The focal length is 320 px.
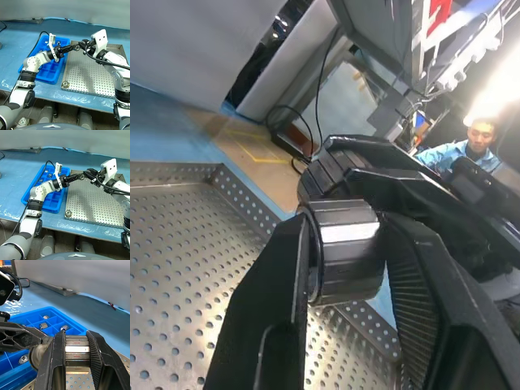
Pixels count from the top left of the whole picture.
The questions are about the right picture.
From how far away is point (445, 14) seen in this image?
0.707 meters

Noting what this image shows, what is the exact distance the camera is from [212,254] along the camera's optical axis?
356mm

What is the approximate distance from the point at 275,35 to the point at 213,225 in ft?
2.347

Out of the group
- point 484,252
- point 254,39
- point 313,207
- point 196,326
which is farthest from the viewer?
point 254,39

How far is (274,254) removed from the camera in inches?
2.99

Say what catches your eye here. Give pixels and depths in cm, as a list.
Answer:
- held roller (347, 260): 9.8 cm

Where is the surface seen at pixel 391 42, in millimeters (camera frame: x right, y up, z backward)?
(158, 364, -762)

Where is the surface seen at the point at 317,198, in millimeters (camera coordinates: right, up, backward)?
(-3, -1, -119)

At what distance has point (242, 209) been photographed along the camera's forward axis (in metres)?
0.493

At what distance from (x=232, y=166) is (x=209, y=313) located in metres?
0.386

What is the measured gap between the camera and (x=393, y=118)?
3.119 ft

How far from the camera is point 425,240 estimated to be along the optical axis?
8.0 centimetres

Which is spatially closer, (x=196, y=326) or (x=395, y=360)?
(x=196, y=326)

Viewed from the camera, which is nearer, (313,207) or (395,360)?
(313,207)

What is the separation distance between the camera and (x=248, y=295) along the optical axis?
0.216 ft

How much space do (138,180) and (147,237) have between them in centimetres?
8.5

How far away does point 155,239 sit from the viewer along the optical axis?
30.9 centimetres

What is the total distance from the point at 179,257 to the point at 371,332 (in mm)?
278
